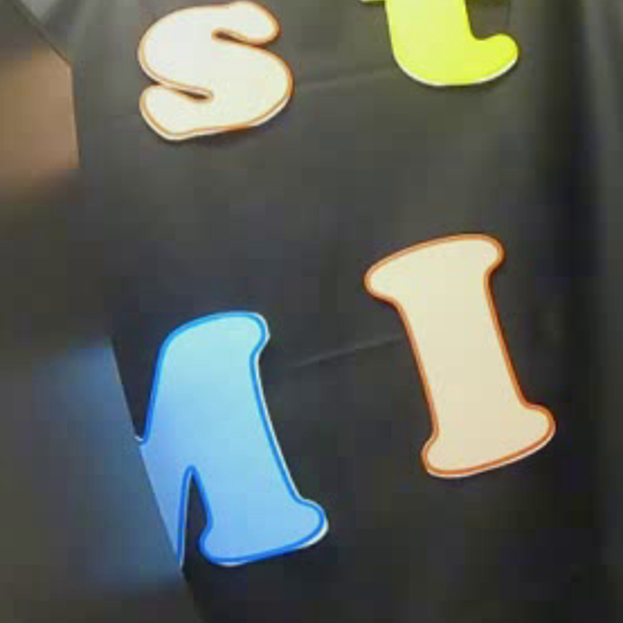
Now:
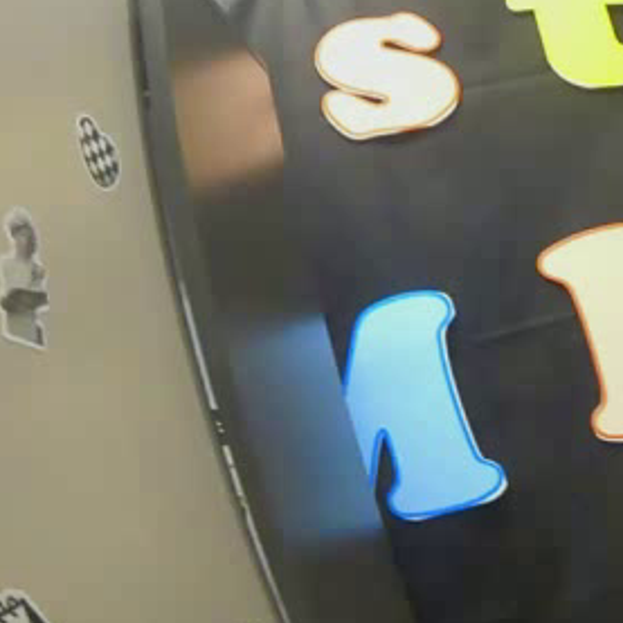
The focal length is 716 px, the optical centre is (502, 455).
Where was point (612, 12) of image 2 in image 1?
[470, 4]
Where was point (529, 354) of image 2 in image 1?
[353, 381]
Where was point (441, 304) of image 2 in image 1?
[255, 327]
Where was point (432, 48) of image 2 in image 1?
[268, 40]
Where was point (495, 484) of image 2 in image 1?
[316, 525]
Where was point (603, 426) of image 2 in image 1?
[434, 461]
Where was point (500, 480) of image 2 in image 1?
[321, 520]
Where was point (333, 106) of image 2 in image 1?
[151, 103]
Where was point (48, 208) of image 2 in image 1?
out of view
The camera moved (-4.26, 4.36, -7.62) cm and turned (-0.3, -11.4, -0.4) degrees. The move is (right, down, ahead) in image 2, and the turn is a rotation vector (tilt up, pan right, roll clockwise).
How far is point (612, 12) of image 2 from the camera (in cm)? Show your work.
Match in image 1: (470, 4)
Lens distortion: too large to triangulate
Depth ~ 85.9 cm
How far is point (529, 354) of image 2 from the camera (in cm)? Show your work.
Match in image 1: (353, 381)
Lens distortion: too large to triangulate
Depth ~ 87.9 cm
